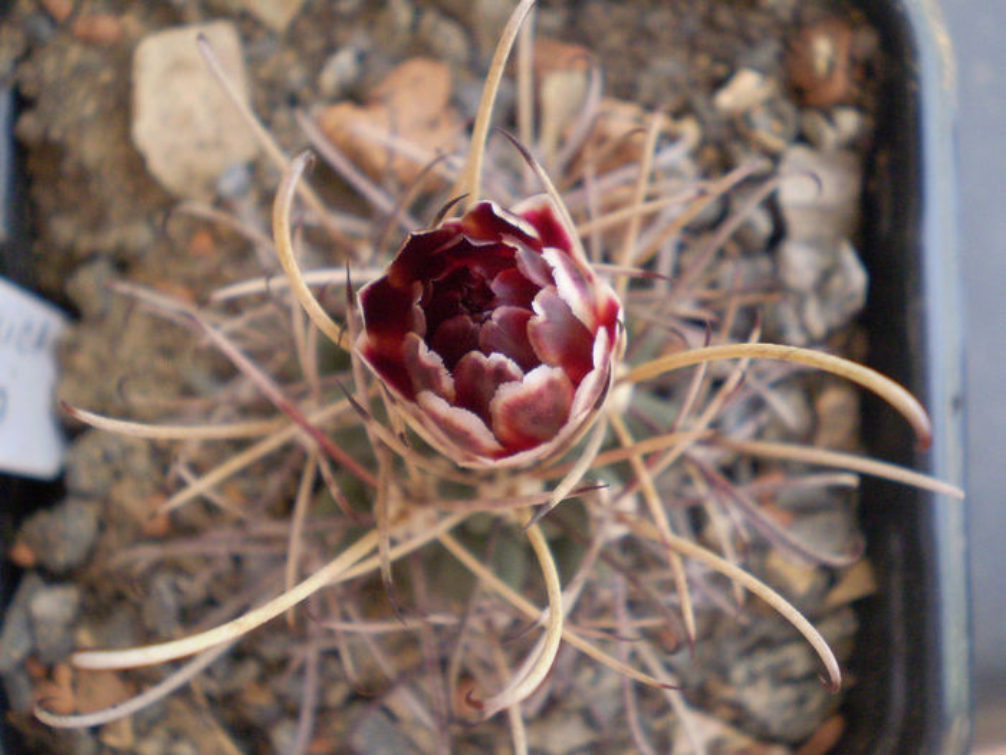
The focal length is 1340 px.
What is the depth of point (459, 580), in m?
0.111
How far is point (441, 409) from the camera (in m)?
0.079
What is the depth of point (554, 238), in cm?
8.4
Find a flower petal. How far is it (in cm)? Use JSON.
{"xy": [559, 335], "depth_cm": 8.0}
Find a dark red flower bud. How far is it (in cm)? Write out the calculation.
Location: (495, 334)
Endpoints: (449, 222), (543, 458)
Apparent size = √((543 - 449)² + (458 - 222)²) = 254 px
True size ≈ 1.5 cm
Distance from the camera = focal length × true size / apparent size = 1340 × 1.5 / 254 = 7.9 cm
